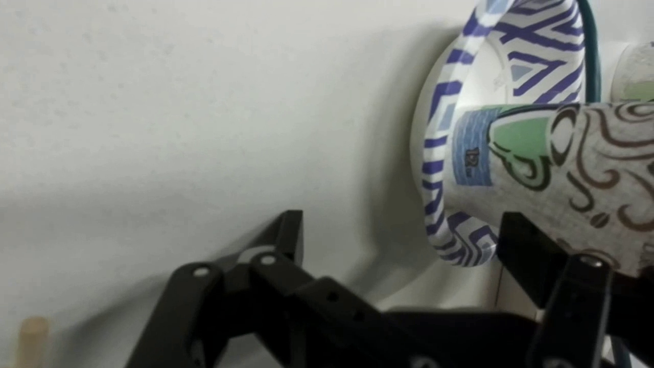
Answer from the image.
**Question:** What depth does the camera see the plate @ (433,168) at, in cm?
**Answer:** 15cm

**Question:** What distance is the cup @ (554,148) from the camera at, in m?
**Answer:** 0.15m

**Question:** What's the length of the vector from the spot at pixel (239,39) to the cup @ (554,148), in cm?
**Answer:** 13cm

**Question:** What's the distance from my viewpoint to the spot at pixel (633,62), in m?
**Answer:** 0.36m

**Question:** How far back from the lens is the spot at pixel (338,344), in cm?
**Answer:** 8cm

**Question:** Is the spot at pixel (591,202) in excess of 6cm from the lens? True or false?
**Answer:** true

